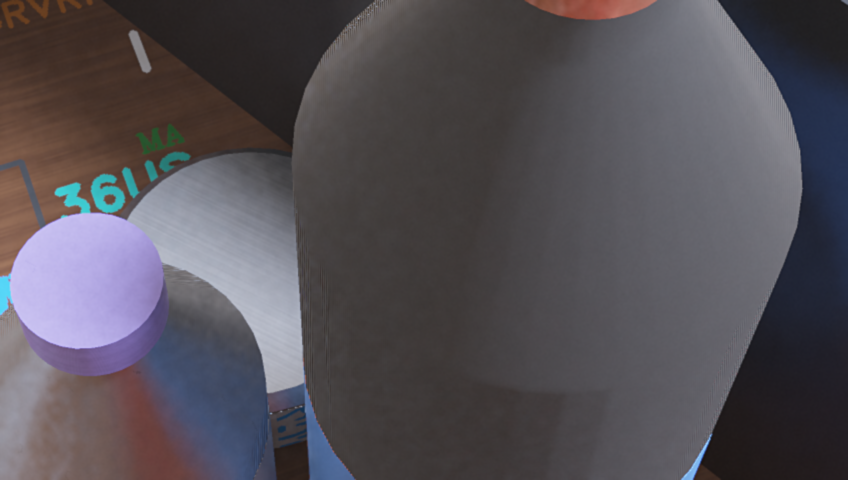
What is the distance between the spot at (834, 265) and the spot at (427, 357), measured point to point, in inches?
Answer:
~5.9 inches
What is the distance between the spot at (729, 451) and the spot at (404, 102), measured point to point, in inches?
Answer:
~10.5 inches
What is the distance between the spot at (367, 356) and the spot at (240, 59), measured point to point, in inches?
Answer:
~10.5 inches
